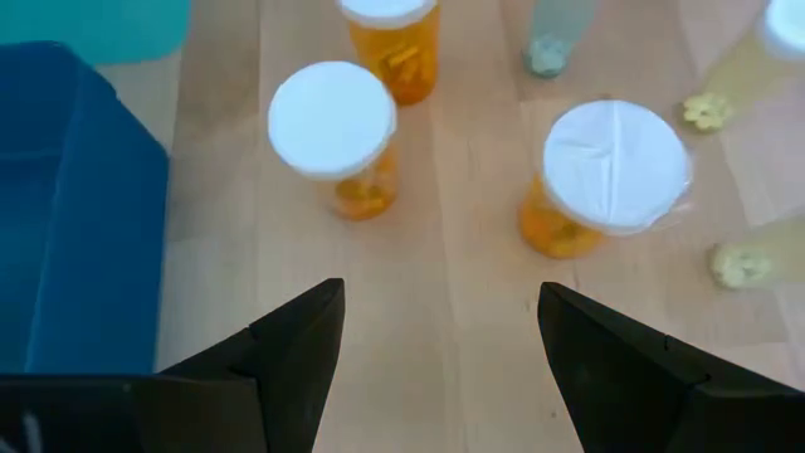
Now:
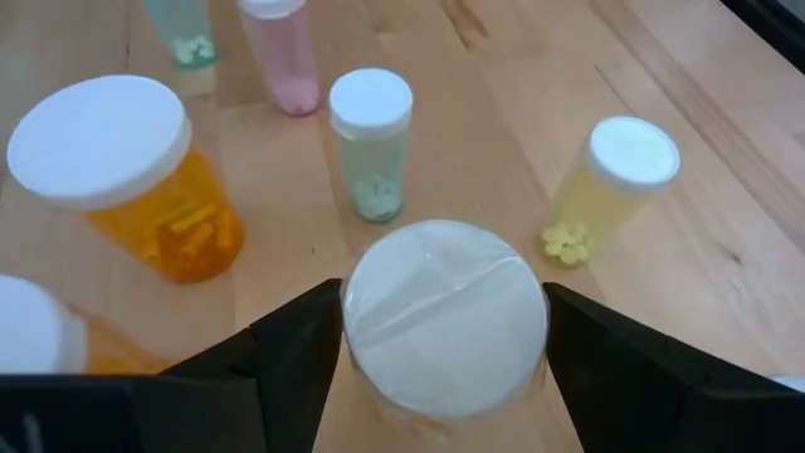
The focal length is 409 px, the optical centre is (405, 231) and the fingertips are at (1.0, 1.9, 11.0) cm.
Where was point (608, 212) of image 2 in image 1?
[759, 82]
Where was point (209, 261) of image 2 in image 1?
[416, 90]
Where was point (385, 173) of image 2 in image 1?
[562, 34]
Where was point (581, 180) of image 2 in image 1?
[742, 51]
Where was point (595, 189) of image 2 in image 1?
[756, 62]
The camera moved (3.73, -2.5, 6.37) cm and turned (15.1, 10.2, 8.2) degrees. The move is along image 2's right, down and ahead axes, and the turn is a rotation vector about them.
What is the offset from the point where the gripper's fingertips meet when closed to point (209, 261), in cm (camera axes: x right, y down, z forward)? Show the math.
Same point in image 1: (416, 90)
Lens distortion: small
With the camera's turn undone = (416, 90) rotated by (-15.1, -10.2, -8.2) degrees = (332, 207)
Shift in x = 332 - 209 = 123 px
Pixels from centre = 332 - 405 = -73 px
Depth = (focal length × move right - pixels from centre × move ahead) / shift = (409 × 3.73 - (-73) × 6.37) / 123 = (1525.57 - (-465.01)) / 123 = 1990.58 / 123 = 16.2 cm
Right of the camera = (x - centre x) × depth / focal length = (209 - 405) × 16.2 / 409 = -7.8 cm
Down from the camera = (y - centre y) × depth / focal length = (261 - 231) × 16.2 / 409 = 1.2 cm
Offset = (right, down, depth) - fingertips = (-7.8, 1.2, 16.2) - (1.0, 1.9, 11.0) = (-8.8, -0.7, 5.2) cm
Between the fingers? no
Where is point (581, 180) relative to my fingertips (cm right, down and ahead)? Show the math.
Same point in image 1: (742, 51)
Lens distortion: small, but the shift is too small to rely on once the turn is undone
Depth ≈ 13.5 cm
Right of the camera = (x - centre x) × depth / focal length = (581 - 405) × 13.5 / 409 = 5.8 cm
Down from the camera = (y - centre y) × depth / focal length = (180 - 231) × 13.5 / 409 = -1.7 cm
Offset = (right, down, depth) - fingertips = (5.8, -1.7, 13.5) - (1.0, 1.9, 11.0) = (4.8, -3.6, 2.5) cm
Between the fingers? no
